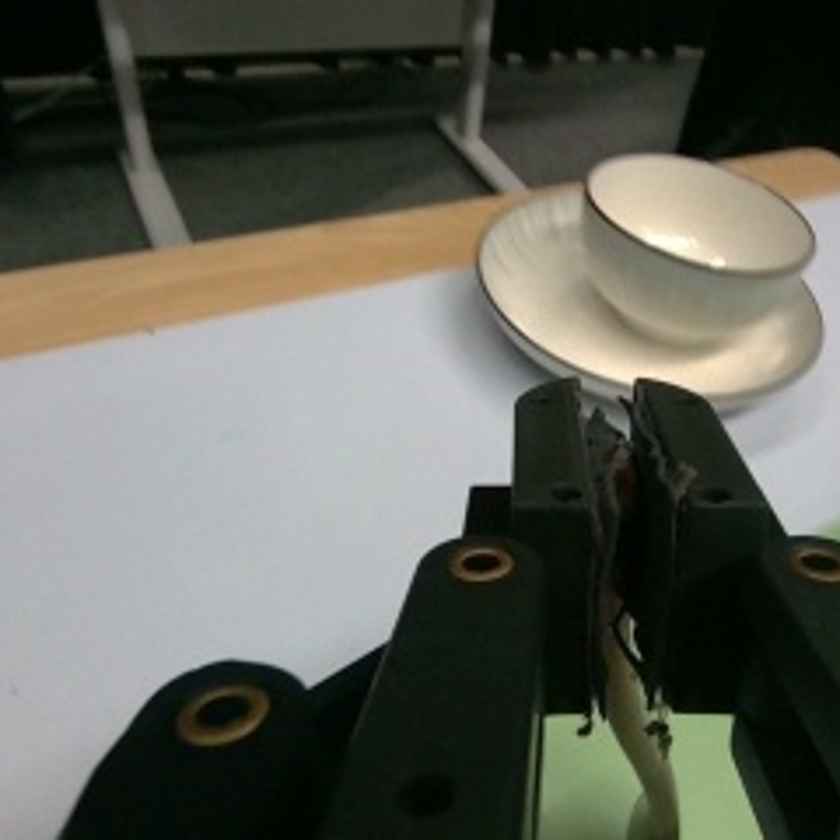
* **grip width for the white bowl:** 11.1 cm.
